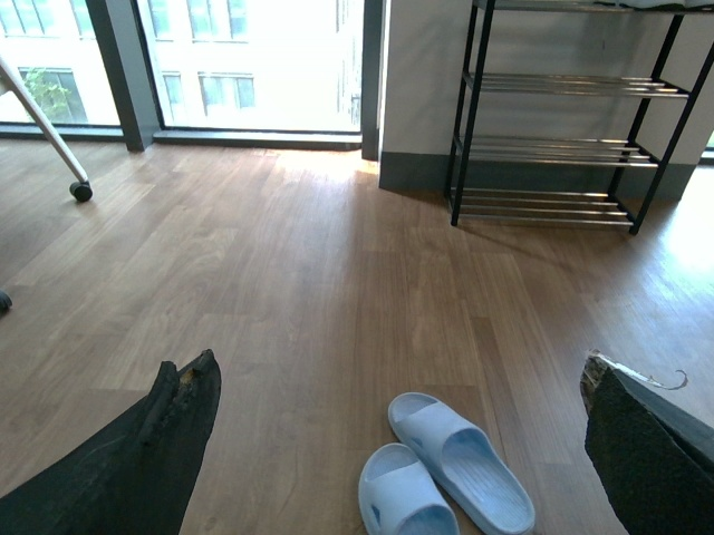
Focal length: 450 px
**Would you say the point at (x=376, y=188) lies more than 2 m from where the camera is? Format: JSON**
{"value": false}

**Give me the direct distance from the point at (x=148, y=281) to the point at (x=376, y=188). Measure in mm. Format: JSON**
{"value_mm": 752}

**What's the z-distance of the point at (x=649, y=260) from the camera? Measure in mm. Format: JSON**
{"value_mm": 1110}

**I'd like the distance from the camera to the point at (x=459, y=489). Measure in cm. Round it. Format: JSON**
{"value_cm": 60}

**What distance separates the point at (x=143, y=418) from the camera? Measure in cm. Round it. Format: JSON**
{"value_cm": 7}

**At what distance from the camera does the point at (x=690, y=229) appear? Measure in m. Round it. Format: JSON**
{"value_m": 1.26}

